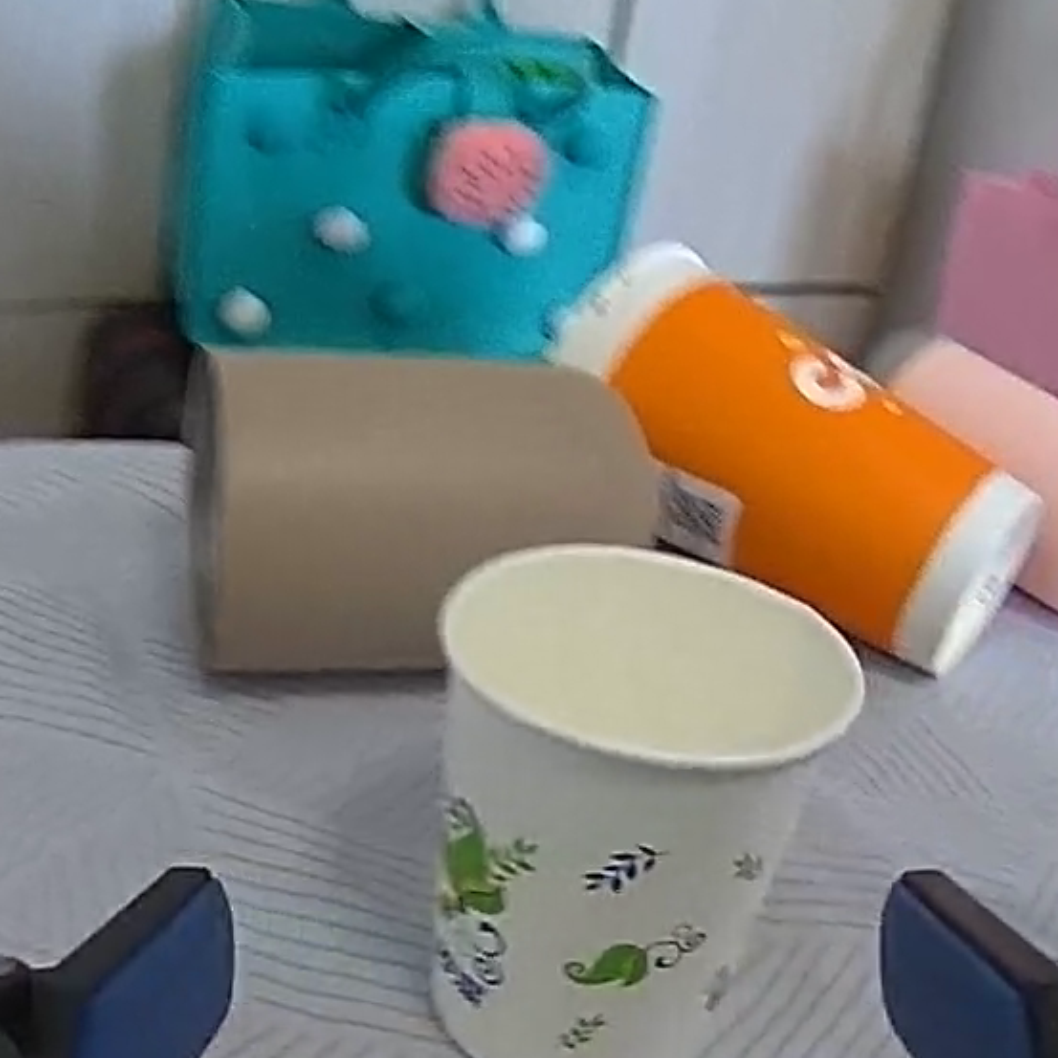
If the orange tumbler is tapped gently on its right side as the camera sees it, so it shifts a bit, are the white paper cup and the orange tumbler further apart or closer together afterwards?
closer together

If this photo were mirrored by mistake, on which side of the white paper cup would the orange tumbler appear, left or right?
left

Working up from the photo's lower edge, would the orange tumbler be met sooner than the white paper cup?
no

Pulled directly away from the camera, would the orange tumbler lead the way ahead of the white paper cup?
yes

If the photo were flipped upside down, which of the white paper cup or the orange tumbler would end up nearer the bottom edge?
the orange tumbler

